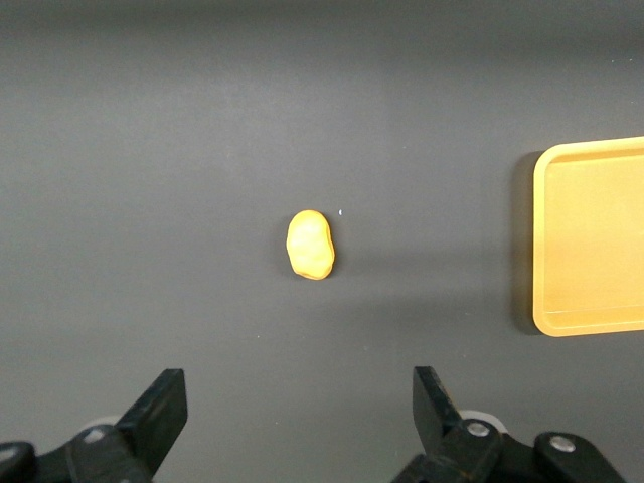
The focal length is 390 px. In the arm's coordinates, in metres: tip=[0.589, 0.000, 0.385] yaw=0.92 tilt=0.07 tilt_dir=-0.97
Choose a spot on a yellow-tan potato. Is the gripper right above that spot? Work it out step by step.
Yellow-tan potato: at (310, 245)
Going straight down, the gripper lands at: (323, 251)
Offset right in the picture ≈ -0.016 m
Offset up in the picture ≈ 0.010 m
Picture right, in the arm's axes = (cos(yaw), sin(yaw)) = (cos(0.92), sin(0.92)) = (0.606, 0.796)
Picture up, in the arm's axes = (-sin(yaw), cos(yaw)) = (-0.796, 0.606)
Move = offset right × picture right + offset up × picture up = -0.016 × (0.606, 0.796) + 0.010 × (-0.796, 0.606) = (-0.018, -0.007) m
Goal = tip + move = (0.589, 0.000) + (-0.018, -0.007) = (0.571, -0.007) m
Distance to move = √((-0.018)² + (-0.007)²) = 0.019 m
Lined up (within 0.02 m)? 0.019 < 0.02, so yes
